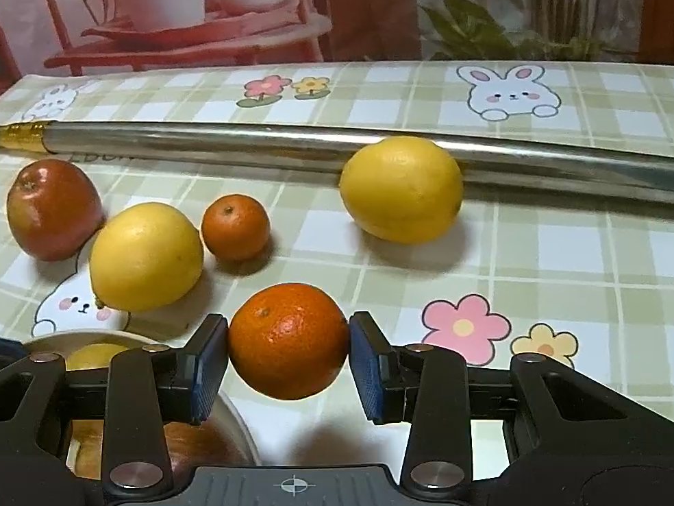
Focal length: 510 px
If the wrist camera were aimed at the tiny mandarin seen at (290, 333), which way should it pan to aim at the red apple seen at (55, 206), left or right? Return JSON. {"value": "left"}
If a function returns true when its first argument is nearer the camera, does `check(the red apple seen at (55, 206), the tiny mandarin seen at (290, 333))` return true? Return JSON. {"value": "no"}
If the robot visits the tiny mandarin seen at (290, 333) first and then the large lemon seen at (401, 188), which way does it travel between them, right or left? Return JSON. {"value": "right"}
Which would a tape measure from the camera show a smaller reading for, the red apple seen at (55, 206) or the tiny mandarin seen at (290, 333)? Return JSON. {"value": "the tiny mandarin"}
With y measured upward from the image's bottom edge, which of the tiny mandarin seen at (290, 333) or the large lemon seen at (401, 188) comes first when sorting by y descending? Return JSON. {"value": "the large lemon"}
If you nudge a selection box from the red apple seen at (55, 206) to the large lemon seen at (401, 188) on this image using arrow keys, do you press right or left? Return JSON. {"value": "right"}
